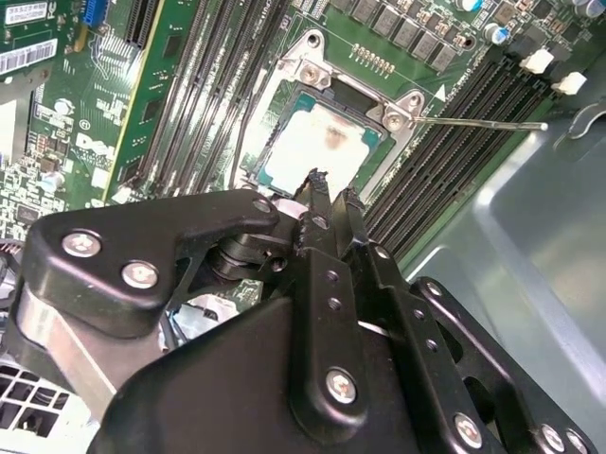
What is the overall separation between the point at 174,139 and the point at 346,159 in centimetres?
8.7

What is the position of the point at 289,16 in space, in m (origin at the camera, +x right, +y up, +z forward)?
(-0.005, 0.089, 0.159)

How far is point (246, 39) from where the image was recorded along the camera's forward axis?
0.536ft

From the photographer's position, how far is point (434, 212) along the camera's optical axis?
0.213 metres

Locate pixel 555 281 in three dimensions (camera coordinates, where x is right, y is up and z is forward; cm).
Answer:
(10.4, -2.3, 15.2)

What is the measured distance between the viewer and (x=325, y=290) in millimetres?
83

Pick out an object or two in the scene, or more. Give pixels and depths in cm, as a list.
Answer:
- thin locking lever [472, 123]: 18.4 cm

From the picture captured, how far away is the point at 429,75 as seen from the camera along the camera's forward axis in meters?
0.174

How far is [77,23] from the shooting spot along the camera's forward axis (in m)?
0.145

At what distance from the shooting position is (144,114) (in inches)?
6.32

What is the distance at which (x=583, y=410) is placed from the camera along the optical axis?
0.407 ft

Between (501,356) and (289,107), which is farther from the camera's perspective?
(289,107)

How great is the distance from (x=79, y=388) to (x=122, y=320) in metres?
0.014

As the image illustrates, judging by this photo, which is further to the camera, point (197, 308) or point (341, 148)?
point (197, 308)

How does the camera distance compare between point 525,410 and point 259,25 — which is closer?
point 525,410

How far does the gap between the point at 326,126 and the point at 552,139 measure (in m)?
0.112

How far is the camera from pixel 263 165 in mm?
195
